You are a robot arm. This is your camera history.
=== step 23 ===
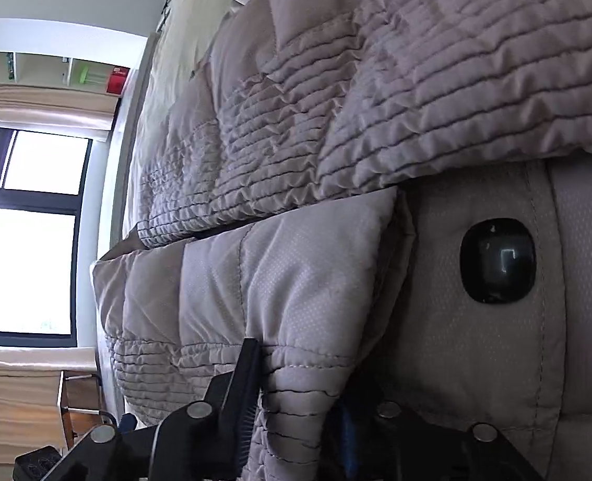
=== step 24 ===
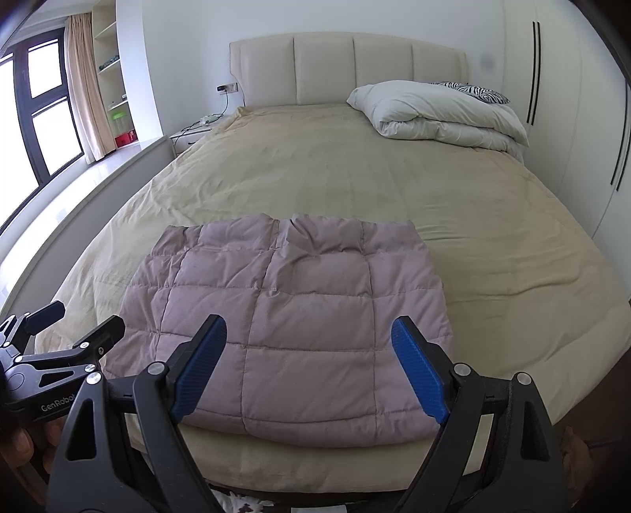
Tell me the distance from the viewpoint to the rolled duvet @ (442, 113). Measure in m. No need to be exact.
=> approximately 0.89 m
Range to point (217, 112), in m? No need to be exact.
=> approximately 2.11 m
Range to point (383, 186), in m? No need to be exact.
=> approximately 0.67 m
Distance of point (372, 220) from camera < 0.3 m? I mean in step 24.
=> no
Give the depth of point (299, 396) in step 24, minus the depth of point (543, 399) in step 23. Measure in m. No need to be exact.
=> 0.16 m
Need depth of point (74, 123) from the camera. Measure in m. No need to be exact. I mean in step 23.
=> approximately 2.25 m
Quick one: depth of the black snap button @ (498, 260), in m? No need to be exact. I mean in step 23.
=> approximately 0.10 m
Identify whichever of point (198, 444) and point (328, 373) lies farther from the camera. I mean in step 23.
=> point (328, 373)
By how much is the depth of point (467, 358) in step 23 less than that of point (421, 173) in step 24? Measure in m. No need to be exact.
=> 0.64 m
